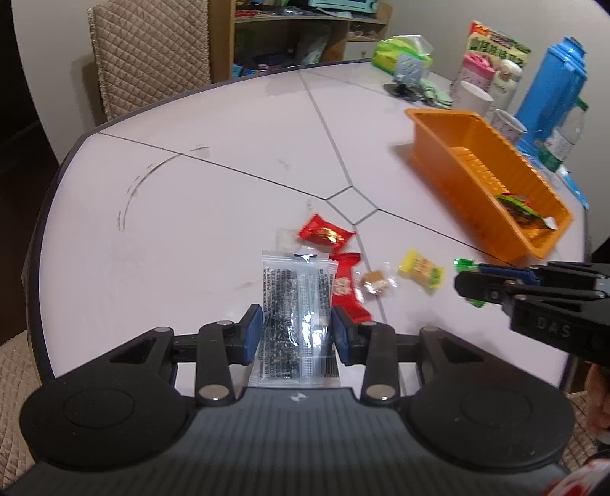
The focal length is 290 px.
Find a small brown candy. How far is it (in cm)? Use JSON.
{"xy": [376, 282], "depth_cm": 25.2}
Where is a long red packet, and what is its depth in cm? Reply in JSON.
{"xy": [345, 288], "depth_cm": 22.6}
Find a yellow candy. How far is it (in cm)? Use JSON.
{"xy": [421, 266], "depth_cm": 26.9}
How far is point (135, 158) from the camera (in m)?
0.33
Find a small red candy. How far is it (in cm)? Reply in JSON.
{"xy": [325, 234], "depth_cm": 27.2}
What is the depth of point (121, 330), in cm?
20.6
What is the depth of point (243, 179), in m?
0.33
